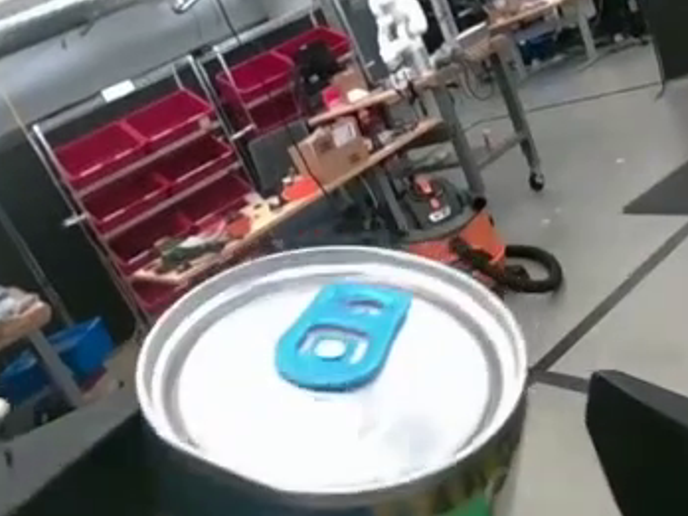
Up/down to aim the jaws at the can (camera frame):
Up
